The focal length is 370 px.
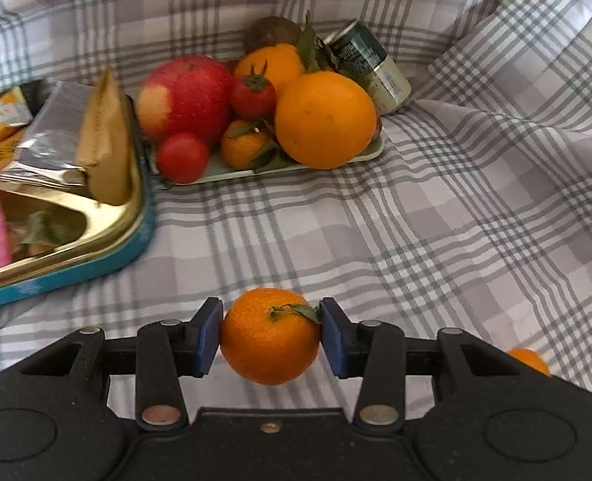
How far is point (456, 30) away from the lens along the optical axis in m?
0.308

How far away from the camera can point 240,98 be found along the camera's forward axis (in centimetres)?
23.9

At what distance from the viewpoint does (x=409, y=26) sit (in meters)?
0.321

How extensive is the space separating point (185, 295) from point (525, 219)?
0.885 feet

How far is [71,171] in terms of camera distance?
0.216 meters

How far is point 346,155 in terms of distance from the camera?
0.827 ft

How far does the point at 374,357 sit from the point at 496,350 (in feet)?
0.109

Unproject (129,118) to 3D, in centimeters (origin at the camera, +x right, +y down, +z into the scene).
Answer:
(-12.5, -9.1, 24.6)

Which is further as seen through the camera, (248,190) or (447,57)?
(447,57)

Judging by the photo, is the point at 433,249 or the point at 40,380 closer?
the point at 40,380

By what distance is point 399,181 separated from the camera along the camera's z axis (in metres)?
0.280

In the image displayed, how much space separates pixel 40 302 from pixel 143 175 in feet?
0.371

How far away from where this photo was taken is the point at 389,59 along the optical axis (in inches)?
13.06

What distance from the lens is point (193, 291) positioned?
0.215 meters

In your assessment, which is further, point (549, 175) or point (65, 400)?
point (549, 175)

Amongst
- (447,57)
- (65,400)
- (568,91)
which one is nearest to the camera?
(65,400)

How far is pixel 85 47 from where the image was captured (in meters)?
0.280

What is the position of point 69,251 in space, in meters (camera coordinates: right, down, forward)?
(-0.134, 0.008, 0.191)

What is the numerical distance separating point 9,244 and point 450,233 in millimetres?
307

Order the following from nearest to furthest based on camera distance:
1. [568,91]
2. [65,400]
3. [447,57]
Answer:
[65,400]
[568,91]
[447,57]

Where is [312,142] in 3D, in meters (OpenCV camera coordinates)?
(0.011, -0.065, 0.241)

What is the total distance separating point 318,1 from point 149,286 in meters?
0.298

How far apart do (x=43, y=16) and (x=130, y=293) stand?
275 millimetres
